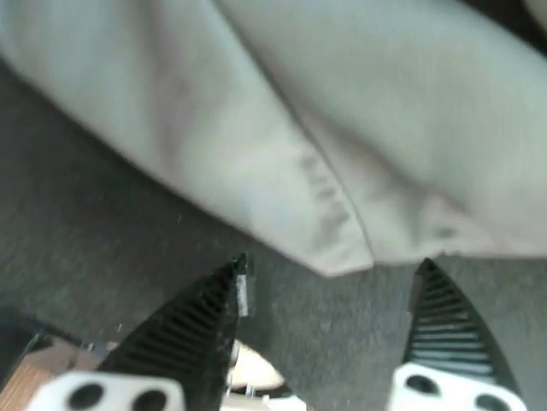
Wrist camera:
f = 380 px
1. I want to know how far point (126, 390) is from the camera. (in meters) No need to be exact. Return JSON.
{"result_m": 0.09}
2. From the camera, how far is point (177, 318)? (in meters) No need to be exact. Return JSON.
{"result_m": 0.12}
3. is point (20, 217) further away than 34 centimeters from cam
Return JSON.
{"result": false}
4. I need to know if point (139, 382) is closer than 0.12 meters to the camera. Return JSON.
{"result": true}
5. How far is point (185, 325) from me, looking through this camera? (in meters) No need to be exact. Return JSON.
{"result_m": 0.12}
